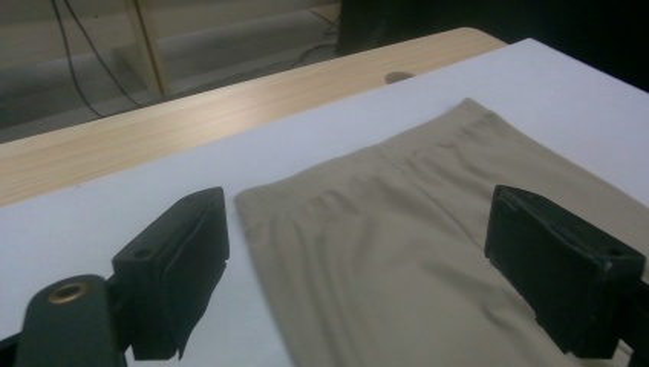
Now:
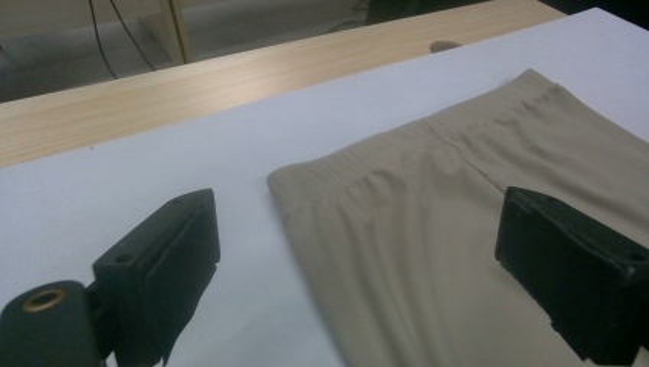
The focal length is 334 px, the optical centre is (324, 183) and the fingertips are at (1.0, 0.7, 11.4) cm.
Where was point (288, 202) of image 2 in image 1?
[251, 219]
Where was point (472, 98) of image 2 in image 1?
[418, 125]
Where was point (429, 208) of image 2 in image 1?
[375, 223]
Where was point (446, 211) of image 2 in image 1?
[390, 225]
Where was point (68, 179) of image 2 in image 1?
[56, 216]
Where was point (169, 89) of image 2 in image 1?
[149, 126]
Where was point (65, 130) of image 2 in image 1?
[49, 170]
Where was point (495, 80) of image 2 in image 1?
[439, 108]
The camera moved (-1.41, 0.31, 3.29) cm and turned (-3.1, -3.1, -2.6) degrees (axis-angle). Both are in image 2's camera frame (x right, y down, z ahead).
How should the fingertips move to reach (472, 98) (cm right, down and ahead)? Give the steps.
In image 1: (418, 125)
Lens distortion: small
With the camera's turn undone = (418, 125) rotated by (3.1, 3.1, 2.6) degrees = (442, 110)
Parallax in x = 442 - 472 = -30 px
Pixels from centre = 442 - 324 = 118 px
Depth = (focal length * move right - pixels from centre * move ahead) / parallax = (334 * (-1.41) - 118 * 3.29) / (-30) = (-470.94 - 388.22) / (-30) = -859.16 / (-30) = 28.6 cm
Right of the camera = (x - centre x) * depth / focal length = (472 - 324) * 28.6 / 334 = 12.7 cm
Down from the camera = (y - centre y) * depth / focal length = (98 - 183) * 28.6 / 334 = -7.3 cm
From the fingertips = (right, down, depth) - fingertips = (12.7, -7.3, 28.6) - (1.0, 0.7, 11.4) = (11.7, -8.0, 17.2) cm
Would the fingertips close on that exact spot? no
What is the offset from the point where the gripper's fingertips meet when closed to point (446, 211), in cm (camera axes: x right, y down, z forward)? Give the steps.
In image 1: (390, 225)
Lens distortion: small
With the camera's turn undone = (390, 225) rotated by (3.1, 3.1, 2.6) degrees = (407, 211)
Parallax in x = 407 - 446 = -39 px
Pixels from centre = 407 - 324 = 83 px
Depth = (focal length * move right - pixels from centre * move ahead) / parallax = (334 * (-1.41) - 83 * 3.29) / (-39) = (-470.94 - 273.07) / (-39) = -744.01 / (-39) = 19.1 cm
Right of the camera = (x - centre x) * depth / focal length = (446 - 324) * 19.1 / 334 = 7.0 cm
Down from the camera = (y - centre y) * depth / focal length = (211 - 183) * 19.1 / 334 = 1.6 cm
From the fingertips = (right, down, depth) - fingertips = (7.0, 1.6, 19.1) - (1.0, 0.7, 11.4) = (6.0, 0.9, 7.7) cm
Would the fingertips close on that exact spot? no
